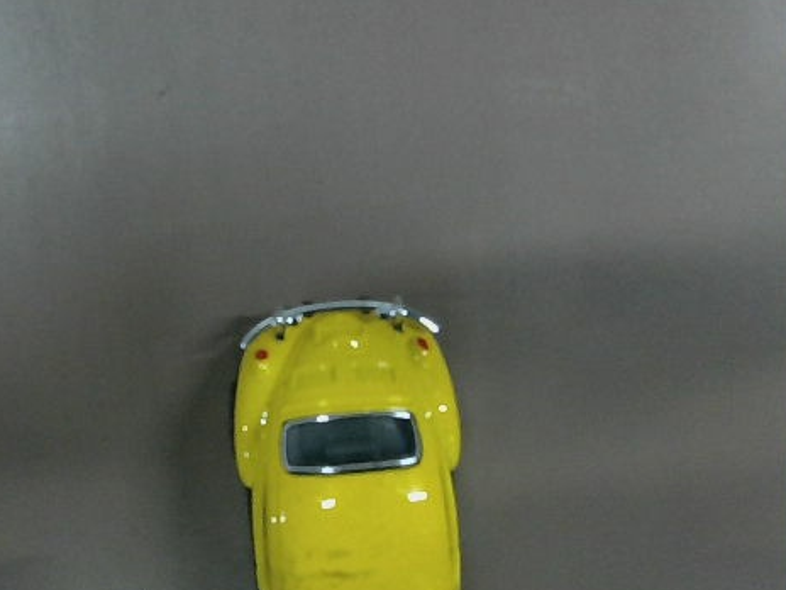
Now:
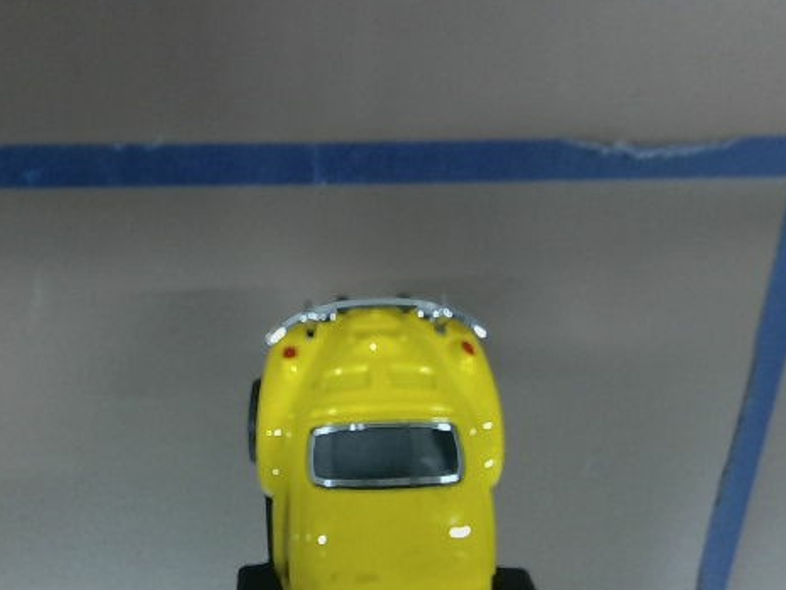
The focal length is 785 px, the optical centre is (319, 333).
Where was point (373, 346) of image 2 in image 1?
moved
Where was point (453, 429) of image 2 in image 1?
moved
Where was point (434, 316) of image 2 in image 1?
moved
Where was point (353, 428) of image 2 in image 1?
moved
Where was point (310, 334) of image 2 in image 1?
moved
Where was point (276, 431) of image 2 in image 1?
moved
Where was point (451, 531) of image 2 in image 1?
moved
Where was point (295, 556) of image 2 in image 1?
moved
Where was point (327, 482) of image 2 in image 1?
moved
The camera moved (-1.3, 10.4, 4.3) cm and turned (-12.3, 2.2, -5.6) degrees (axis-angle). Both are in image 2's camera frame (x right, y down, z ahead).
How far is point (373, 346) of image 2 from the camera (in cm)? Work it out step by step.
Match in image 1: it moved, so can't triangulate
Estimated depth: about 14.5 cm
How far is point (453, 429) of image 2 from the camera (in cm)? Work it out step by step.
Match in image 1: it moved, so can't triangulate
Estimated depth: about 14.0 cm
